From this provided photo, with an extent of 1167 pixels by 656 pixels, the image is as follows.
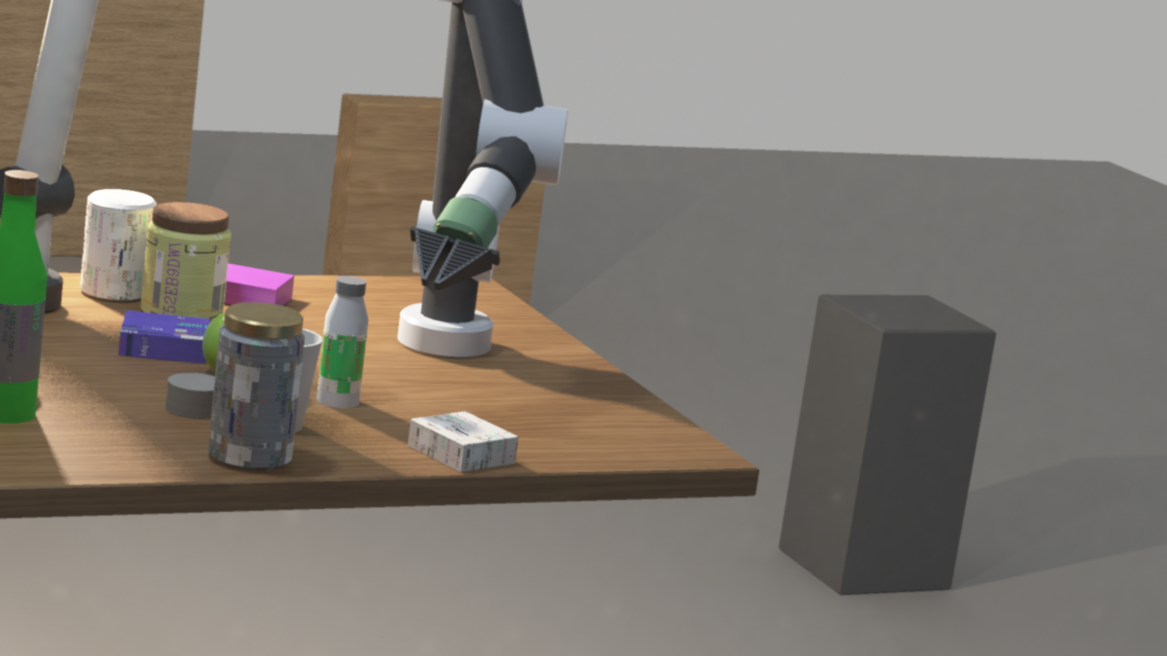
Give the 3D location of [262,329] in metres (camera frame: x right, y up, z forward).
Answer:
(-0.289, -0.001, 2.434)

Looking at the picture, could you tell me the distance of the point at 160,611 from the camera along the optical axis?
161.53 inches

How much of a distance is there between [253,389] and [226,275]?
495 millimetres

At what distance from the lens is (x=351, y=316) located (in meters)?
2.668

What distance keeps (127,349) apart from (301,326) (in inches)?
14.31

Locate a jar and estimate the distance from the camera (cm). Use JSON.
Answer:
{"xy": [256, 386], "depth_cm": 244.5}

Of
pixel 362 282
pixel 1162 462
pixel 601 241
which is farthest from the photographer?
pixel 601 241

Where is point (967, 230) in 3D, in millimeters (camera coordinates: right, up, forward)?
(1063, 271, 7489)

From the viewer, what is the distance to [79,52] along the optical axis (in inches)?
109.86

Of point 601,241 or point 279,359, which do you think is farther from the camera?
point 601,241

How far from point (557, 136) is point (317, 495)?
461mm

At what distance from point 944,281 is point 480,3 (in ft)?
14.000

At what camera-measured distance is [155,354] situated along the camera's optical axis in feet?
9.068

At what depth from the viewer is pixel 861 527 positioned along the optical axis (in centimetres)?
453.1

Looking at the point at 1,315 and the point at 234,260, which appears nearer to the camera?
the point at 1,315

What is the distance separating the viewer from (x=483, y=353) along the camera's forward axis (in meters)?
2.927

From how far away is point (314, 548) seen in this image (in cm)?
445.0

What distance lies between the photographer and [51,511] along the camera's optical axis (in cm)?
237.4

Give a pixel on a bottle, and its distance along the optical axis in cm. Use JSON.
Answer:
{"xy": [20, 299], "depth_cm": 248.1}
